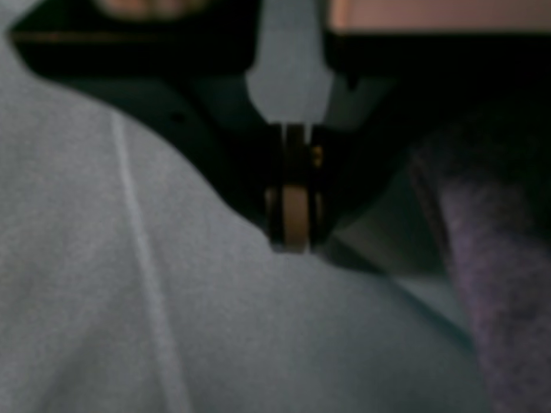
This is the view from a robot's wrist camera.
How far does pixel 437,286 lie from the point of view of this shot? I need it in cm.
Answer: Seen from the camera, pixel 437,286 lies at a depth of 13.3cm.
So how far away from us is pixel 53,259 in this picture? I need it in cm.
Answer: The z-distance from the camera to pixel 53,259 is 13.7cm.
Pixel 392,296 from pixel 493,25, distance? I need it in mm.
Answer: Going straight from pixel 392,296 to pixel 493,25 covers 118mm.
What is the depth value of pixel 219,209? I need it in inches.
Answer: Pixel 219,209 sits 5.4in from the camera.
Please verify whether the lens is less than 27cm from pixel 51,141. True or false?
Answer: true
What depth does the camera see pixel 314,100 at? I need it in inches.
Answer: Pixel 314,100 appears at a camera distance of 5.6in.
